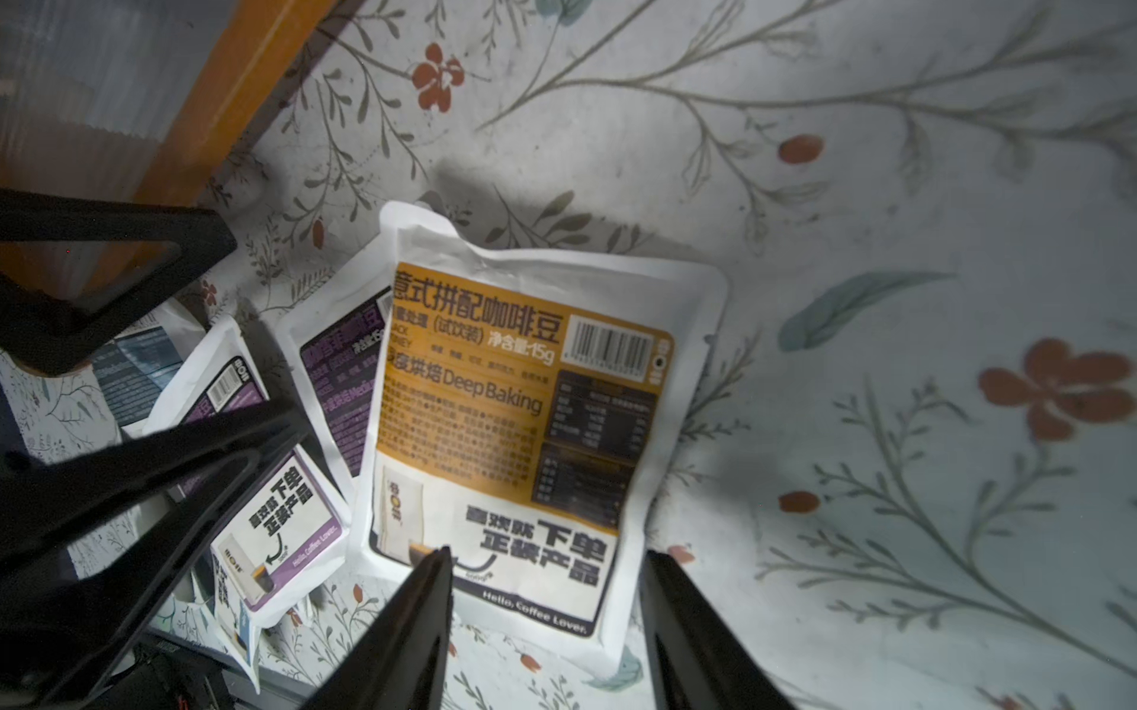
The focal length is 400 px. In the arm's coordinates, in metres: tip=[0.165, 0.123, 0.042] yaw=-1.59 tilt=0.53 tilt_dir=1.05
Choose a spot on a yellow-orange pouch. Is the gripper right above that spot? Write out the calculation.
Yellow-orange pouch: pixel (522, 418)
Spot straight below the gripper: (584, 530)
Error right in the picture ≈ -0.017 m
Error up in the picture ≈ 0.030 m
Picture right, in the arm's axes = (cos(yaw), sin(yaw)) = (cos(-1.59), sin(-1.59)) = (-0.019, -1.000)
Picture up, in the arm's axes = (-sin(yaw), cos(yaw)) = (1.000, -0.019)
Move = error right * picture right + error up * picture up = -0.017 * (-0.019, -1.000) + 0.030 * (1.000, -0.019) = (0.030, 0.016) m
New position = tip + move = (0.165, 0.123) + (0.030, 0.016) = (0.195, 0.139) m
Length of the move = sqrt(0.030^2 + 0.016^2) = 0.034 m
Lined up (within 0.02 m)? 0.034 >= 0.02, so no
